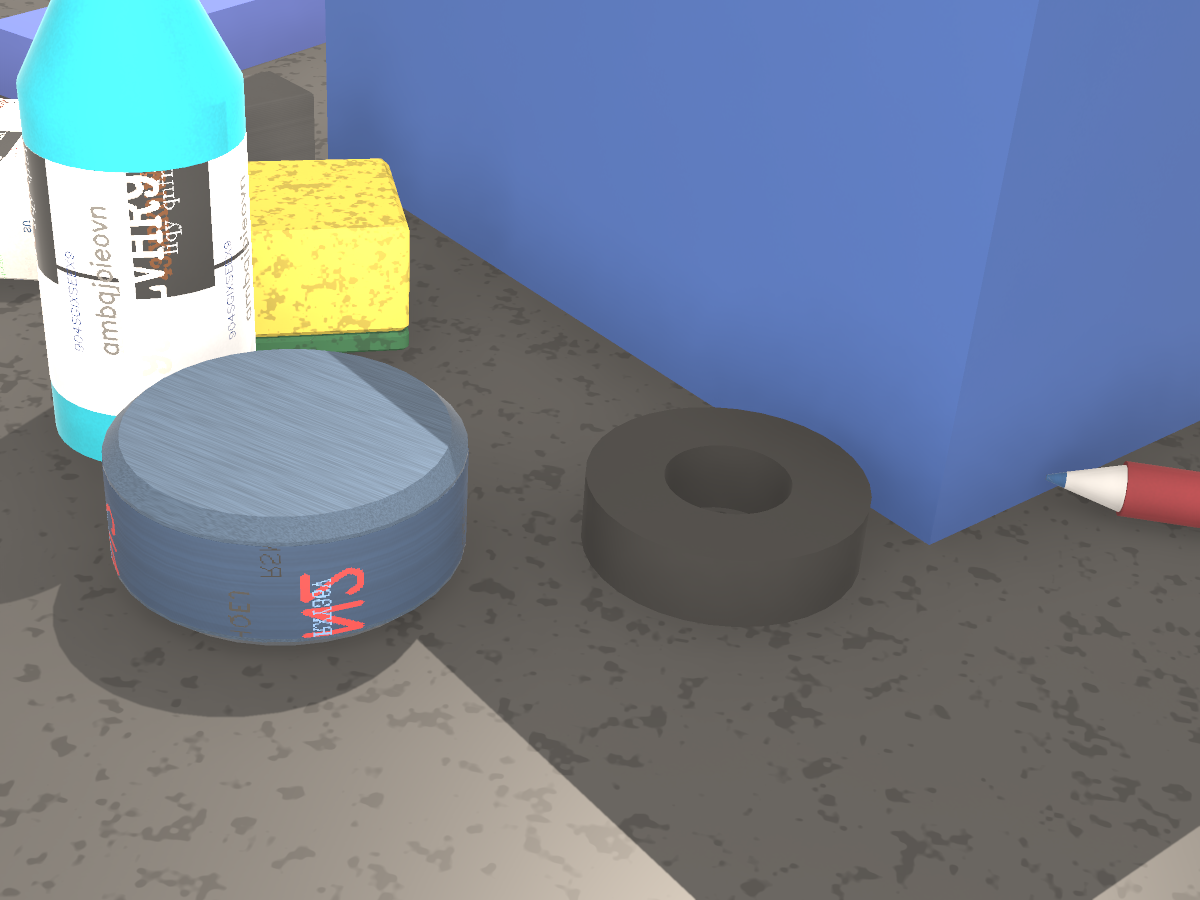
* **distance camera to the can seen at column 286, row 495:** 14.7 inches.
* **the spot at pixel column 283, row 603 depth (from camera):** 14.7 inches.
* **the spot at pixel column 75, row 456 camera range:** 17.6 inches.
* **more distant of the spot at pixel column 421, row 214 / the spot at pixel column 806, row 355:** The spot at pixel column 421, row 214.
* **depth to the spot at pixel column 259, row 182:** 20.0 inches.
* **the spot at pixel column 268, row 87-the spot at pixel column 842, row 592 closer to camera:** The spot at pixel column 842, row 592.
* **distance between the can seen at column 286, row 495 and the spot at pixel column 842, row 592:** 5.4 inches.
